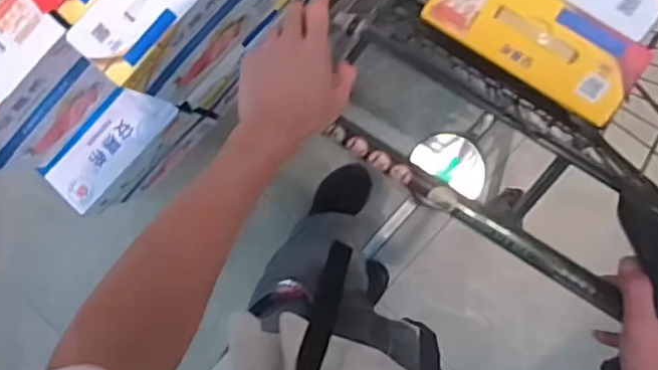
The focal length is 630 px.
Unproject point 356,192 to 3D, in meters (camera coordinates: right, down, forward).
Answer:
(0.064, 0.017, 1.656)

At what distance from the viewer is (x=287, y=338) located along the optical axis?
59.3cm

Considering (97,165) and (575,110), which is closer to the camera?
(575,110)

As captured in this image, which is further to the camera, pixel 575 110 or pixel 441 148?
pixel 441 148

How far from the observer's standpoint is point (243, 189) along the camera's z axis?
20.52 inches

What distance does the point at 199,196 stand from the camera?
1.605 ft

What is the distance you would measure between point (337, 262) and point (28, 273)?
139.9cm

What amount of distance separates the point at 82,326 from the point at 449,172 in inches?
53.96

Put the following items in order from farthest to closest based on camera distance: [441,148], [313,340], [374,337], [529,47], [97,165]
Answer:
[441,148] → [97,165] → [529,47] → [374,337] → [313,340]

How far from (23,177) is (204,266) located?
149.6cm

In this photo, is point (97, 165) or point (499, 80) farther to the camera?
point (97, 165)

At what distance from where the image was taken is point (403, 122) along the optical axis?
1.604 metres

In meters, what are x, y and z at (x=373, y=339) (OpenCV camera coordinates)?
(0.045, 0.165, 0.712)

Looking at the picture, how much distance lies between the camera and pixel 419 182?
632 millimetres

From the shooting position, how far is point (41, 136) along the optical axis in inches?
41.70

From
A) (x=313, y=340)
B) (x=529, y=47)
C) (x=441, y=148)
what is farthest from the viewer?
(x=441, y=148)

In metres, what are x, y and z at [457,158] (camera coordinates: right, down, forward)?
(0.327, -0.073, 1.685)

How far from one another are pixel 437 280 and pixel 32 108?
3.509ft

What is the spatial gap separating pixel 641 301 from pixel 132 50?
65.4cm

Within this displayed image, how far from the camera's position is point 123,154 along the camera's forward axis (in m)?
1.213

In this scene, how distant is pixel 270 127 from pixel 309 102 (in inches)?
2.06

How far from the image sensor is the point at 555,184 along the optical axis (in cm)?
146.9

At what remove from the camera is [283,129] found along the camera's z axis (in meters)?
0.568
